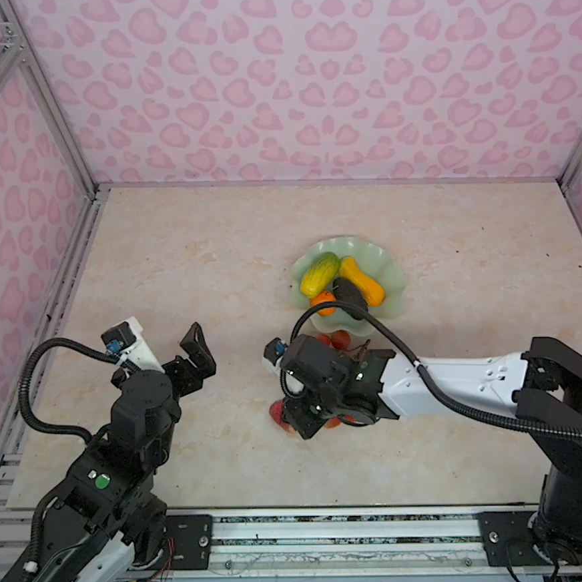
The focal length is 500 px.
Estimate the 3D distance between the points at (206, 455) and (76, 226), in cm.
66.6
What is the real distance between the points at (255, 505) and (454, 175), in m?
0.88
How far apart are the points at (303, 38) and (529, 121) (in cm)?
55.3
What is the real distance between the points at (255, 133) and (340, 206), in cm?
26.3
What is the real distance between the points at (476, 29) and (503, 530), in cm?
87.6
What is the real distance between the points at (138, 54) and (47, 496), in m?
0.79
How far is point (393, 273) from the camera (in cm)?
100.1
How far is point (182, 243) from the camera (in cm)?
112.5
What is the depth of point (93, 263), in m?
1.09
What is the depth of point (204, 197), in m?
1.22
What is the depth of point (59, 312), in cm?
103.6
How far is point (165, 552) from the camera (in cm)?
73.3
